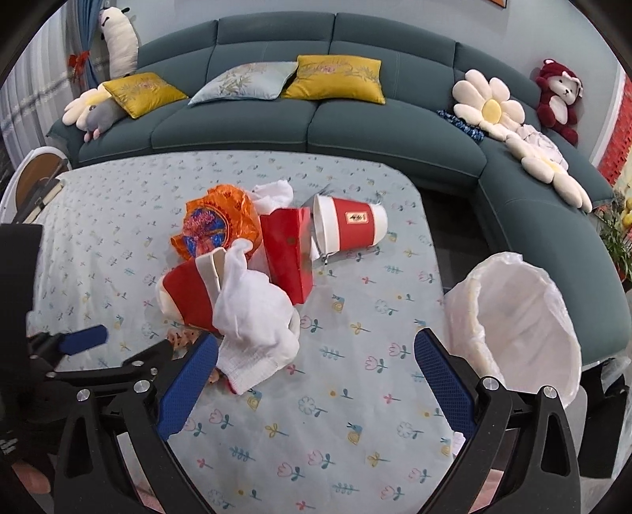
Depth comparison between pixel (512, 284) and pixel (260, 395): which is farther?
Pixel (512, 284).
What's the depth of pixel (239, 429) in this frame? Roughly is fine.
18cm.
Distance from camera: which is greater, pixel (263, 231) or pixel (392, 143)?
Pixel (392, 143).
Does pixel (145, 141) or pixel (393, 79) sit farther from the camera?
Pixel (393, 79).
